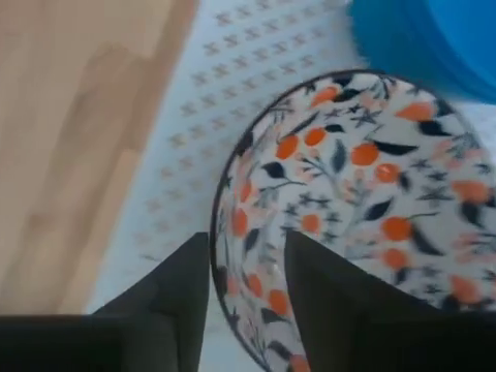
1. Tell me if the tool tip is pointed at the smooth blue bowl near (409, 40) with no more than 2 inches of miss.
no
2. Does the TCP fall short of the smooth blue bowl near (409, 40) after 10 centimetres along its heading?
no
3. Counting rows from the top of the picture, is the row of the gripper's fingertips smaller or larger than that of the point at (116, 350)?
smaller
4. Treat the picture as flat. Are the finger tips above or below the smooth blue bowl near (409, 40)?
below
